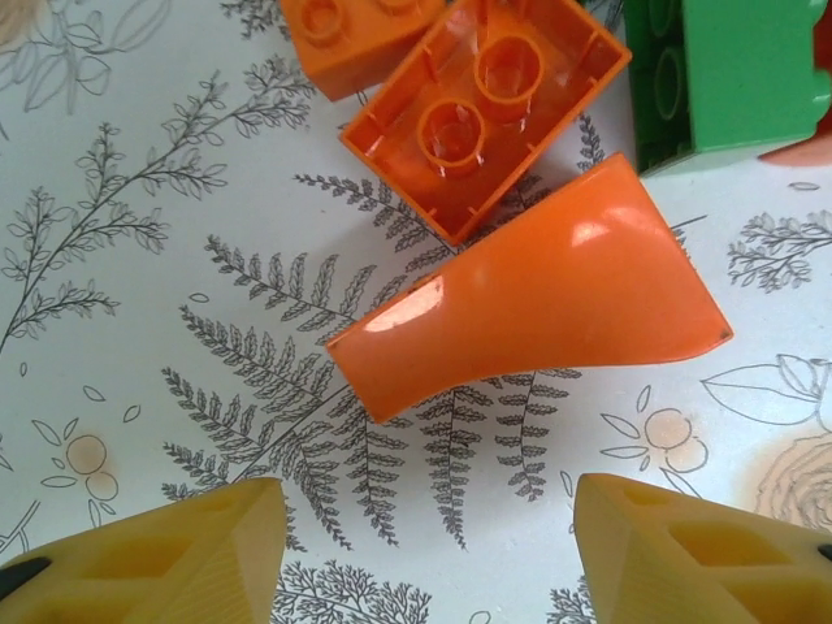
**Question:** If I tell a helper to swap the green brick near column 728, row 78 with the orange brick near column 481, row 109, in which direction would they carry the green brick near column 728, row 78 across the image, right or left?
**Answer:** Left

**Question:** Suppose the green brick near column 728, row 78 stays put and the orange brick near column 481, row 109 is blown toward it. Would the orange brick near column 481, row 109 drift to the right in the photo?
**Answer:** Yes

